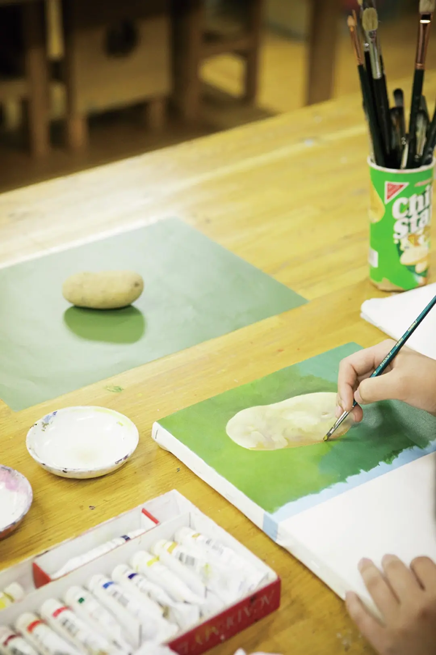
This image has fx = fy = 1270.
Q: How wide do my fingers need to spread to hold the paintbrush handle seen at (370, 117) in inches?
A: about 0.3 inches
Q: How far is the white ceramic dish seen at (82, 441) from where the picture was taken in inches?
A: about 46.0 inches
Q: How far from the camera would you say the paint tube seen at (95, 553) is in inches?
A: about 40.4 inches
